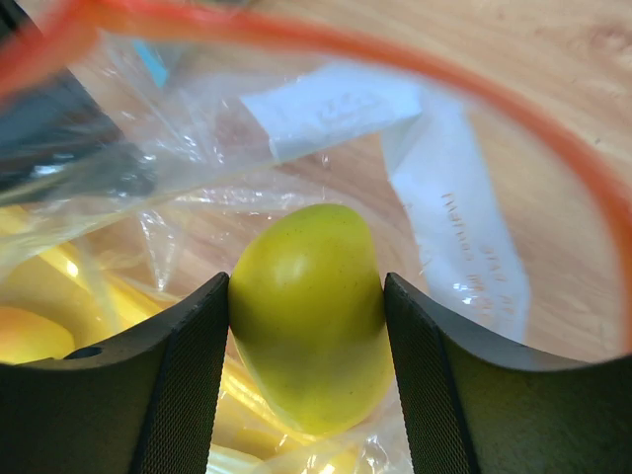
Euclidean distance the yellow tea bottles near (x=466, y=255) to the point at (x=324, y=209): Yellow tea bottles not found
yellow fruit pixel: (x=311, y=316)
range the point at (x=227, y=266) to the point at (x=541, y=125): 0.25 m
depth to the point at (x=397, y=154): 0.28 m
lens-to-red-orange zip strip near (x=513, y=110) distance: 0.28 m
